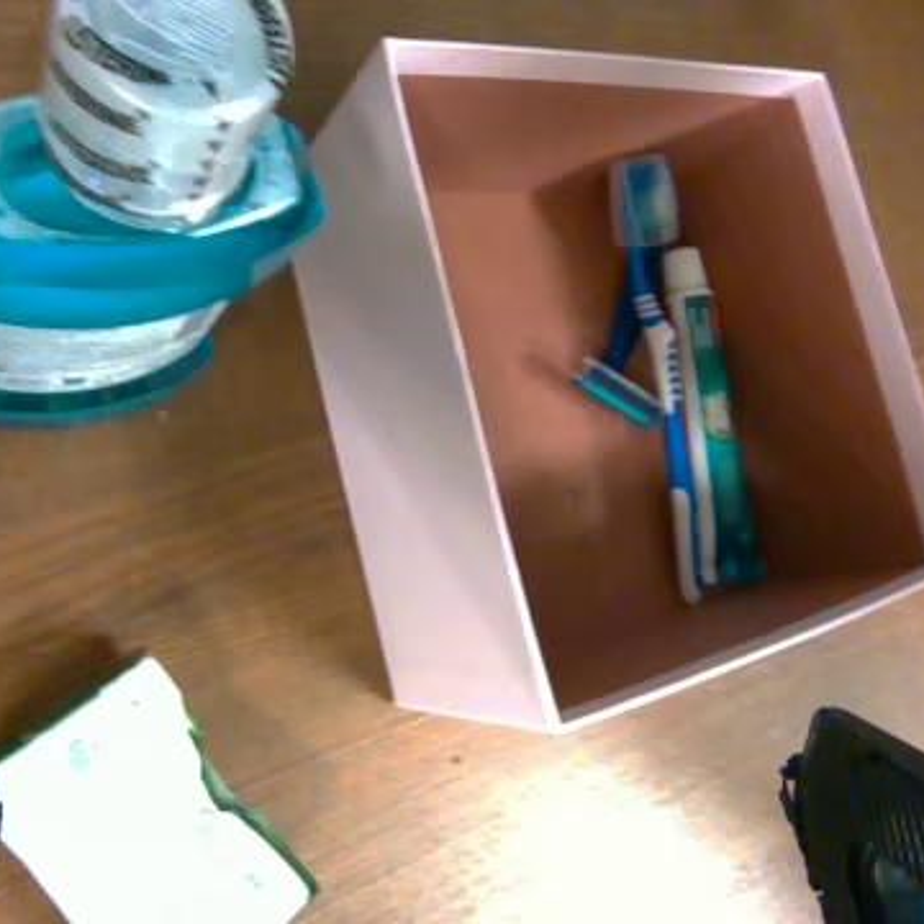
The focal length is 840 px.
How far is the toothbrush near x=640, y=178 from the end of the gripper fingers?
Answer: Around 311 millimeters.
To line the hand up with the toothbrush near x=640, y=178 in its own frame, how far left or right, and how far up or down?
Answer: 100 millimeters right, 27 millimeters up.
